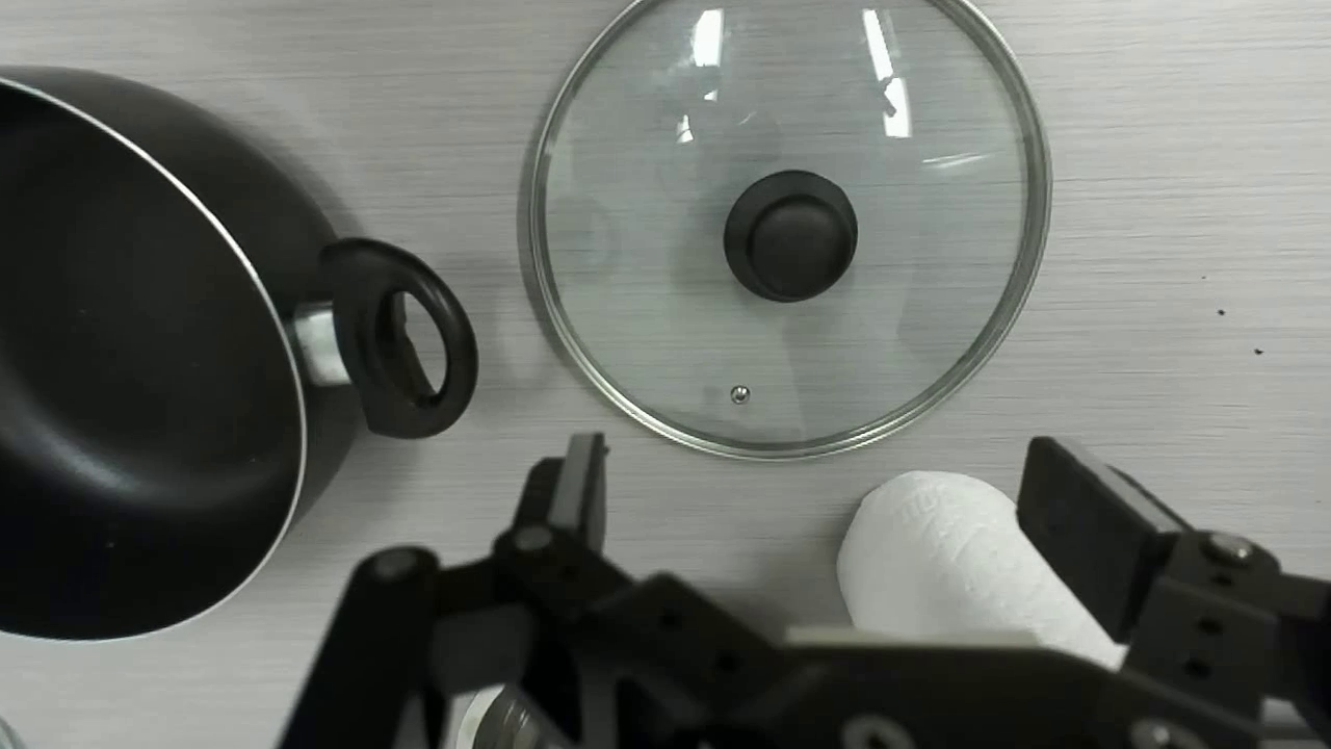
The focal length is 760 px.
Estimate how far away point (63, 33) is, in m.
0.357
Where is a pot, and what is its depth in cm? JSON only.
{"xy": [205, 341], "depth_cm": 41.1}
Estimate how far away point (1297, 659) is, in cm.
11.5
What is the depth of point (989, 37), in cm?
34.6
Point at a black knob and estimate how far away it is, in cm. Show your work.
Position in the image: (792, 230)
Edge pixels: (730, 267), (850, 206)
Size in pixels = sqrt((850 - 730)^2 + (267 - 206)^2) = 135 px
True size ≈ 5.9 cm
Depth = focal length * true size / size in pixels = 760 * 5.9 / 135 = 33.2 cm
